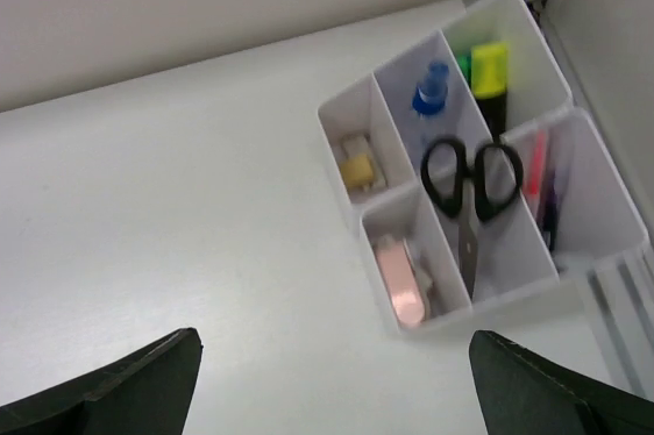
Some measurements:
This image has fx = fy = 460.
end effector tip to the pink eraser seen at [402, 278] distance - 7.3 inches
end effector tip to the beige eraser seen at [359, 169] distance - 10.2 inches
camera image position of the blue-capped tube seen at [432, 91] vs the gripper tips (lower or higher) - higher
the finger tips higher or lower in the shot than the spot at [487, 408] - higher
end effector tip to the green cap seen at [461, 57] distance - 11.0 inches
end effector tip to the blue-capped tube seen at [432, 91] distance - 9.4 inches
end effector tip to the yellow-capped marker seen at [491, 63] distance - 10.9 inches
